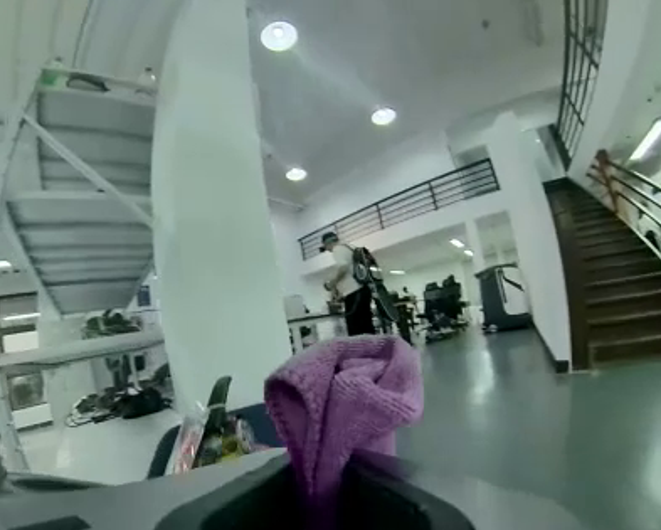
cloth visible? yes
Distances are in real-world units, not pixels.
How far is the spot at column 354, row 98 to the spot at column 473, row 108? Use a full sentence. The spot at column 354, row 98 and the spot at column 473, row 108 are 2.52 metres apart.
